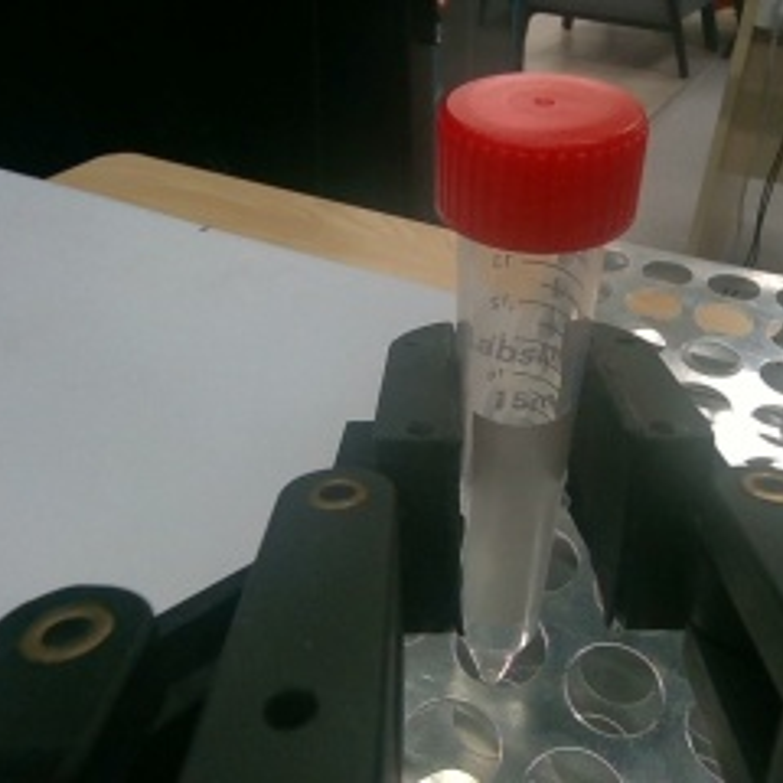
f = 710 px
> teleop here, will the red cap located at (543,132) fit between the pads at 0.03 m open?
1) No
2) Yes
2
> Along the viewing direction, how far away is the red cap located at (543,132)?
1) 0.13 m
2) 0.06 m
2
